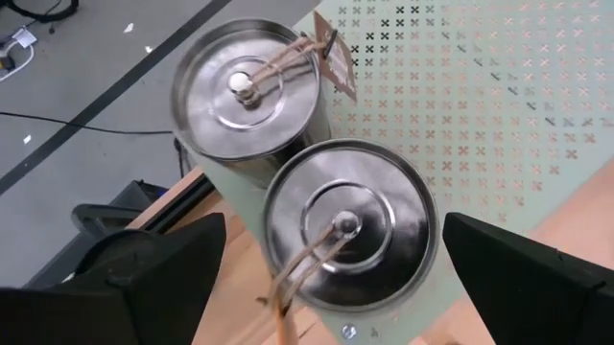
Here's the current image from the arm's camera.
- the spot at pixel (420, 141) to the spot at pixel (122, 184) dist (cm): 142.3
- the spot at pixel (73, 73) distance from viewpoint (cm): 146.7
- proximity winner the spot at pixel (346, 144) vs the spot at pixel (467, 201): spot at pixel (346, 144)
